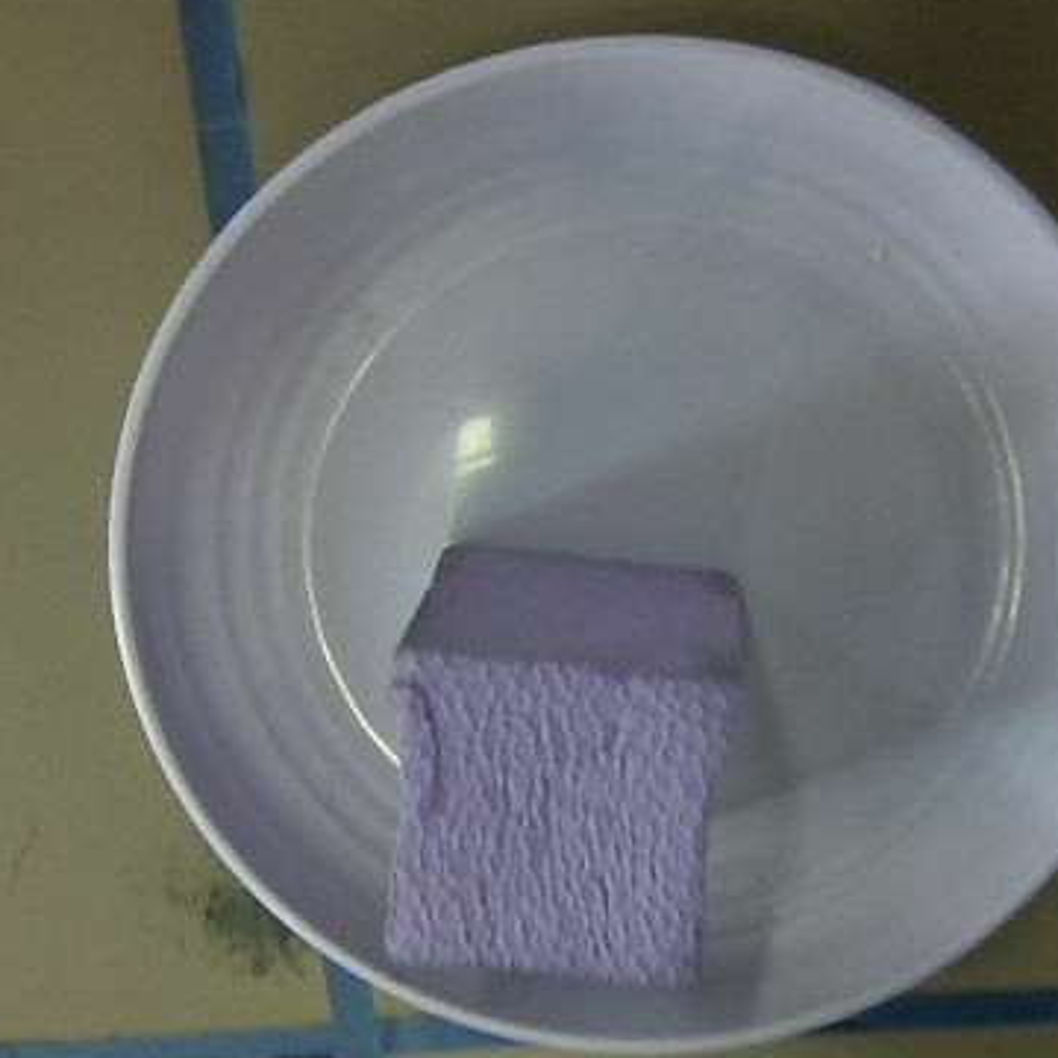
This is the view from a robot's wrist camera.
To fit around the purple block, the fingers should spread 2 in.
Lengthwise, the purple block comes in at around 3 in.
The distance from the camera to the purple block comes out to 9 in.
